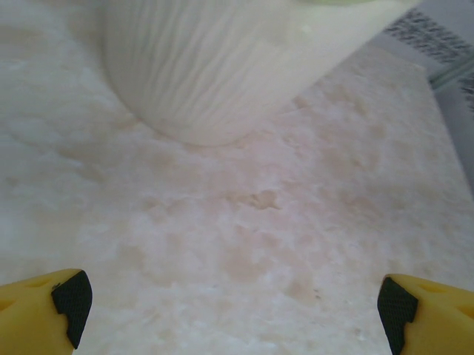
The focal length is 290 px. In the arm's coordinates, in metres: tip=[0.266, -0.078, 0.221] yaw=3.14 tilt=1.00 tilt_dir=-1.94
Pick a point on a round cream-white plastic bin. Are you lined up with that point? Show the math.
Round cream-white plastic bin: pixel (203, 68)
Where the gripper would land, going straight down: (120, 306)
Error right in the picture ~ 0.012 m
Error up in the picture ~ 0.170 m
Picture right, in the arm's axes = (cos(yaw), sin(yaw)) = (cos(3.14), sin(3.14)) = (-1.000, 0.002)
Picture up, in the arm's axes = (-sin(yaw), cos(yaw)) = (-0.002, -1.000)
Move = error right * picture right + error up * picture up = 0.012 * (-1.000, 0.002) + 0.170 * (-0.002, -1.000) = (-0.012, -0.170) m
New position = tip + move = (0.266, -0.078) + (-0.012, -0.170) = (0.254, -0.248) m
Distance to move = sqrt((-0.012)**2 + (-0.170)**2) = 0.170 m
Lined up (within 0.02 m)? 0.170 >= 0.02, so no
